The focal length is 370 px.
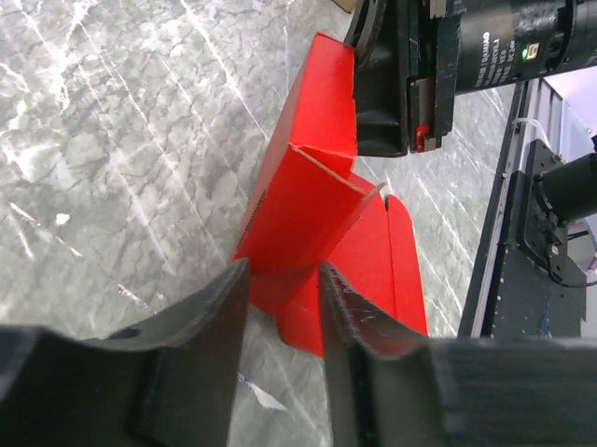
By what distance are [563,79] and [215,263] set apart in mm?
667

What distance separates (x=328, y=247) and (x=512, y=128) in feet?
1.470

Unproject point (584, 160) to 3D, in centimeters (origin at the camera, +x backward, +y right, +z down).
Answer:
(-38.3, 30.5, -6.9)

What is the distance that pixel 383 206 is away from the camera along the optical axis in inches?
11.39

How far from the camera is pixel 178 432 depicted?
66mm

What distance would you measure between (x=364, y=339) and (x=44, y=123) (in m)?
0.204

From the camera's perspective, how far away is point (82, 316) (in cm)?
16.8

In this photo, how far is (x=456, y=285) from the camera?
0.997ft

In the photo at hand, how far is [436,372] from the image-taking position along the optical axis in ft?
0.104

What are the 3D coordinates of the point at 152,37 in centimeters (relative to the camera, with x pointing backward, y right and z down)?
(-24.6, -9.8, -12.8)

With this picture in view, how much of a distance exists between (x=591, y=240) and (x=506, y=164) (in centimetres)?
17.1

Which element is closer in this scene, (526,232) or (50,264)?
(50,264)

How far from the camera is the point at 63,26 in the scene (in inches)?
8.54

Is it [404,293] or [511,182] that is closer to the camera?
[404,293]

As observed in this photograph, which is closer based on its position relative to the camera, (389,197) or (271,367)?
(271,367)

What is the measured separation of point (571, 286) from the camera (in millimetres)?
382

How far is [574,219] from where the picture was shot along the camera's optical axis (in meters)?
0.401
